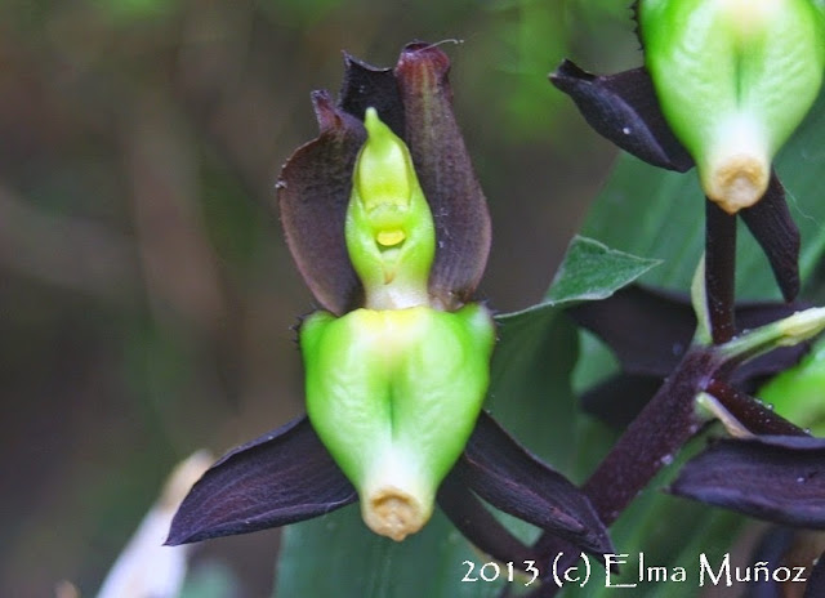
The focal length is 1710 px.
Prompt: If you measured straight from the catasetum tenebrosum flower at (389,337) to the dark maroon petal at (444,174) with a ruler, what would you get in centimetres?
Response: 2.2 centimeters

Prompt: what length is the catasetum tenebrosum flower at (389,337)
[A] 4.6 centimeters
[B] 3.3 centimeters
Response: [A] 4.6 centimeters

